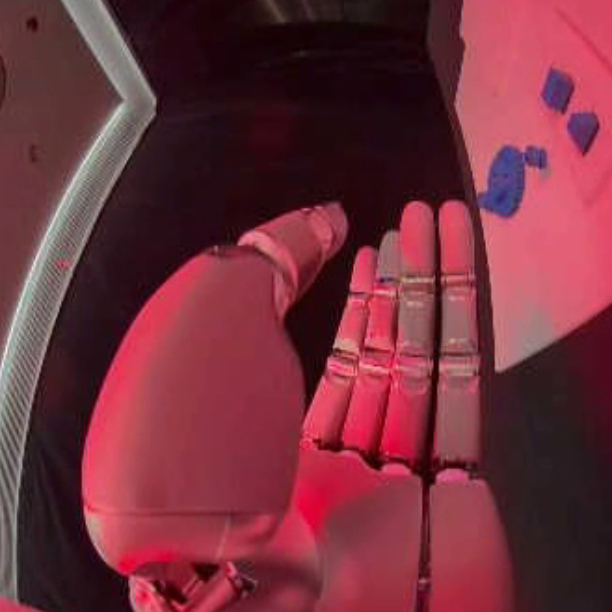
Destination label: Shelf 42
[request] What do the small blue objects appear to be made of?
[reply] Possibly plastic or foam.
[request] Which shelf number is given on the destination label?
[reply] Shelf 42
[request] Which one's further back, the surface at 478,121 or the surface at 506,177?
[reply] The surface at 478,121
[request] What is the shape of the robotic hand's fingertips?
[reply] The fingertips are rounded.
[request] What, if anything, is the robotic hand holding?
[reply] The robotic hand is not holding anything.
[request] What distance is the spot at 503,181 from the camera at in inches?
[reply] 8 inches
